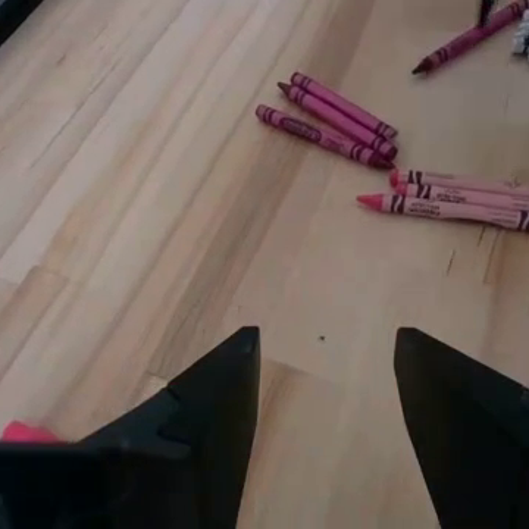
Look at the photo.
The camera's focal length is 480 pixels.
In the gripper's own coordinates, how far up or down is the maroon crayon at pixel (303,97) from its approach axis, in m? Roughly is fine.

0.05 metres up

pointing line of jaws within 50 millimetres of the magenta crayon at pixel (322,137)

yep

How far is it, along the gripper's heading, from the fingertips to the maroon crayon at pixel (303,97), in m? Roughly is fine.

around 0.21 metres

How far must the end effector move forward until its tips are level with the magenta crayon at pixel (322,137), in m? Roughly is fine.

around 0.18 metres

